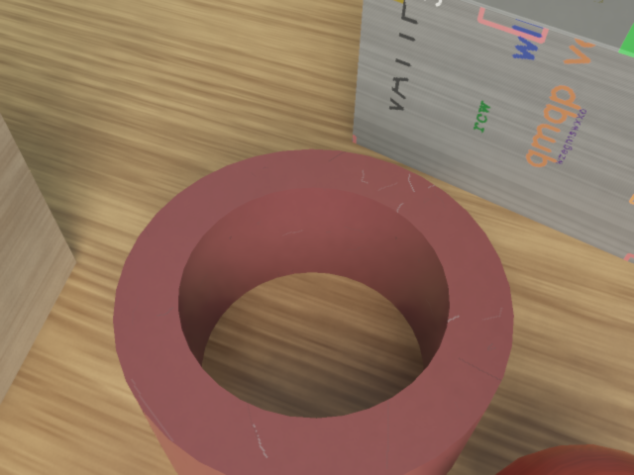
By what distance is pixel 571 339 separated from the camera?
219mm

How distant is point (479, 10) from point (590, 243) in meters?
0.103

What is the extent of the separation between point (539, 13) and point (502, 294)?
0.303ft

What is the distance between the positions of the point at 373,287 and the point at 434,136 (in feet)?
0.222

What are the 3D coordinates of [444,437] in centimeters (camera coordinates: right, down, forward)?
(3.1, 4.8, 14.9)

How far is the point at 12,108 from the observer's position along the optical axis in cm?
29.0

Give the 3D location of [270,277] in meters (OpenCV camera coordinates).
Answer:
(-0.017, 0.015, 0.232)

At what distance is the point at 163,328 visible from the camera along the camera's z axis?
166 mm

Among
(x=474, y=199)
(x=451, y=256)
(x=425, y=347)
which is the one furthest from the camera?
(x=474, y=199)

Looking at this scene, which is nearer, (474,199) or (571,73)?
(571,73)

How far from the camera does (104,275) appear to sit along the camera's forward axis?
0.234 meters

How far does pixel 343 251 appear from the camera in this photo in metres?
0.222

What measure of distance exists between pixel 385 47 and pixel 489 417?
0.137 meters

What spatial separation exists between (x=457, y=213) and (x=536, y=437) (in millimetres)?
77

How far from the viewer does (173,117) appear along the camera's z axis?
288 mm

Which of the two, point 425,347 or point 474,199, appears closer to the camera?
point 425,347

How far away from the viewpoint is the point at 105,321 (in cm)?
22.2

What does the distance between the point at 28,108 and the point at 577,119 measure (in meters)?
0.239

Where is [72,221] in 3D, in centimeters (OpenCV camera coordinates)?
(-9.8, -0.7, 24.9)

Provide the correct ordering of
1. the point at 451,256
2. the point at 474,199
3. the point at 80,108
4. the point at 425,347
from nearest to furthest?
1. the point at 451,256
2. the point at 425,347
3. the point at 474,199
4. the point at 80,108

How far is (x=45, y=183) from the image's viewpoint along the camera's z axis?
0.262 metres

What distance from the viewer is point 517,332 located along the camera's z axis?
221 millimetres
